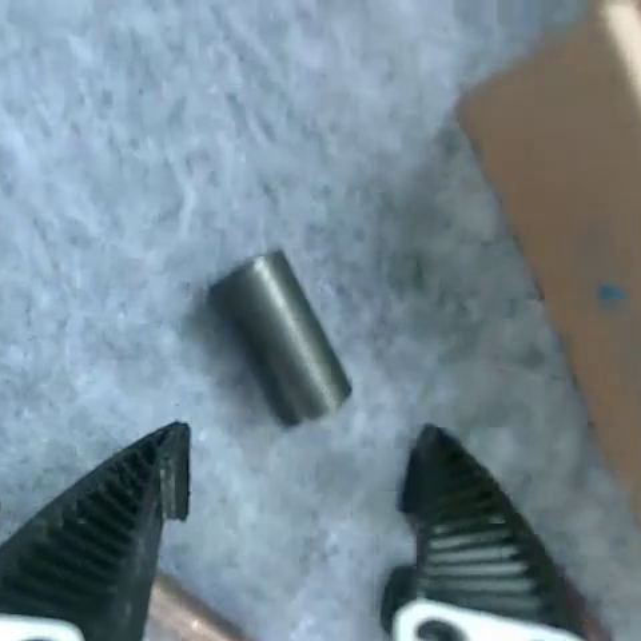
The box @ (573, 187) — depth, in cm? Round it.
About 11 centimetres.

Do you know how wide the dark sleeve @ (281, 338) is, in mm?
About 17 millimetres.

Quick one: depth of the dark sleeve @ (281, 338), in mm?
120 millimetres or so.

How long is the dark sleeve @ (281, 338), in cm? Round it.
I'd say 3 centimetres.

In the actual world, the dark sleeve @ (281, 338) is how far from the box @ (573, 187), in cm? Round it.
My estimate is 6 centimetres.

